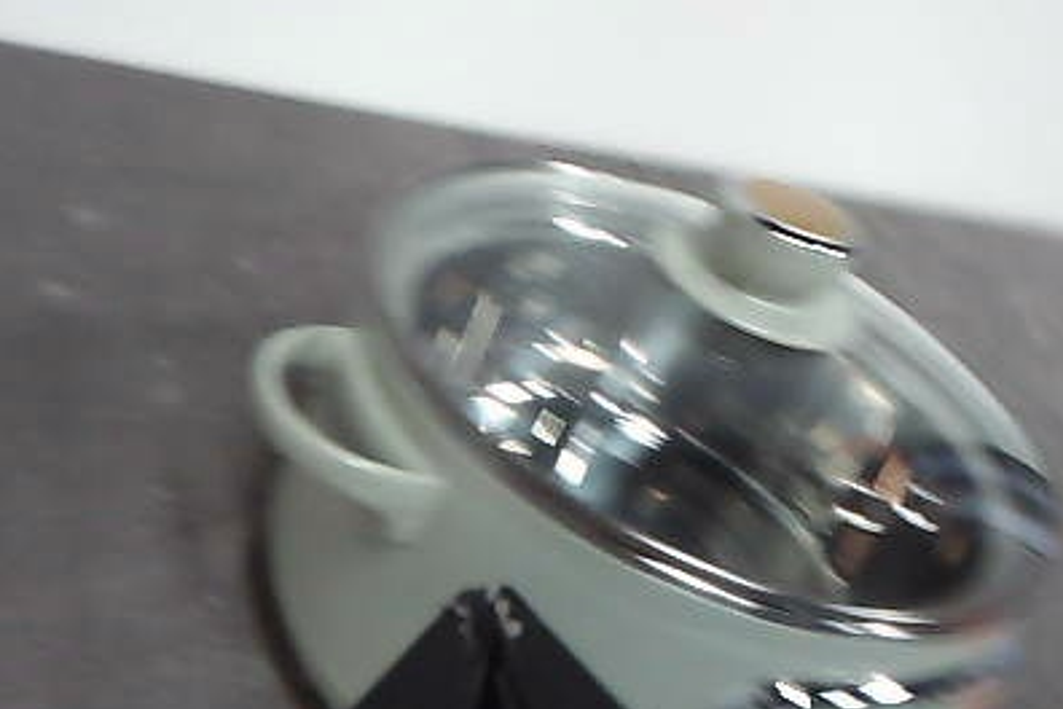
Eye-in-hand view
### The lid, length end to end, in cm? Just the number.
23.9

